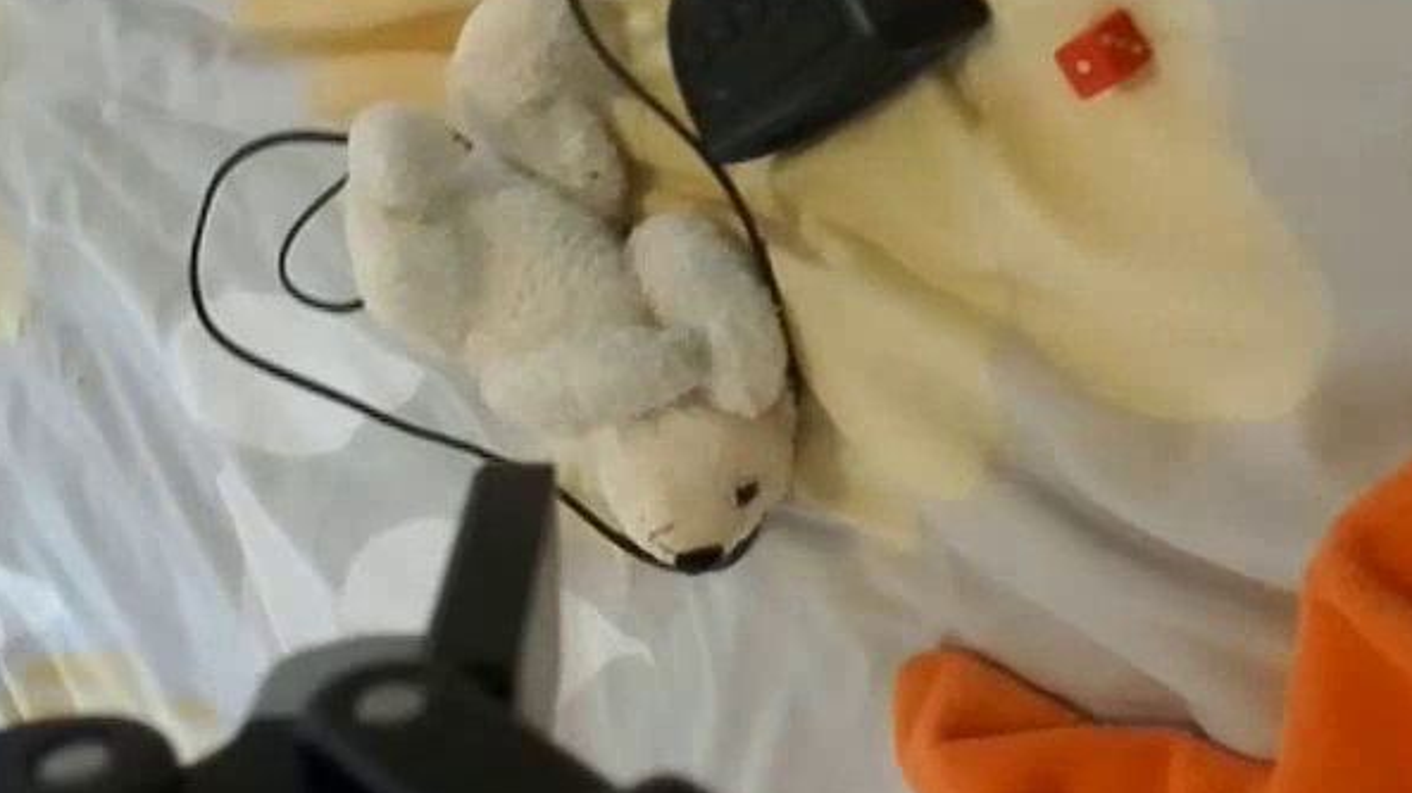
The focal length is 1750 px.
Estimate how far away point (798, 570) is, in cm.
58.8
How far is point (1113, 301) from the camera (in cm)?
45.1
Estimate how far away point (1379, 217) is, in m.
0.398
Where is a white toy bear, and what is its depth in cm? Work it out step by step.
Pixel: (605, 325)
Edges: (439, 117), (747, 538)
Size in the image = sqrt((747 - 439)^2 + (538 - 117)^2) = 522 px
True size: about 16.3 cm
Distance = focal length * true size / size in the image = 1750 * 16.3 / 522 = 54.6 cm
